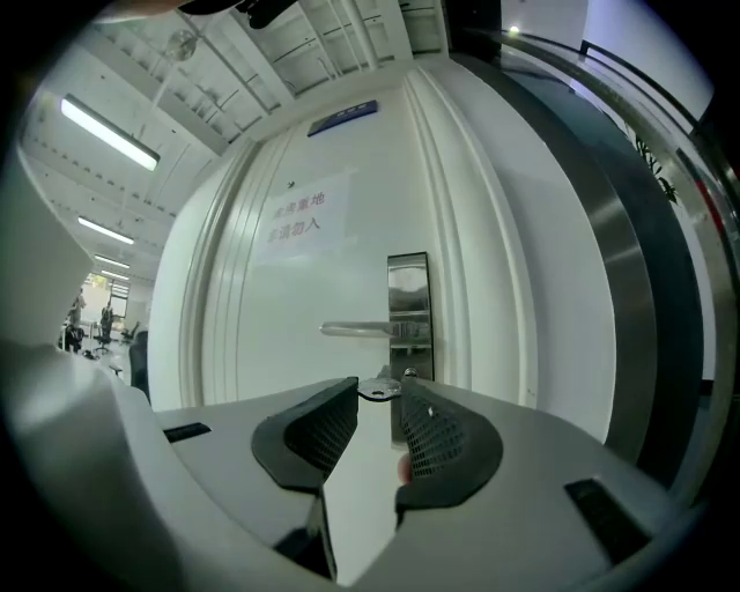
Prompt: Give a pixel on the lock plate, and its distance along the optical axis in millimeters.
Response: (408, 303), 276 mm

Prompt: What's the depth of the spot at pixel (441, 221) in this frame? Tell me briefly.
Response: Roughly 268 mm from the viewpoint.

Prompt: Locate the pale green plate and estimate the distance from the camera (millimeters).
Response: I don't see a pale green plate.

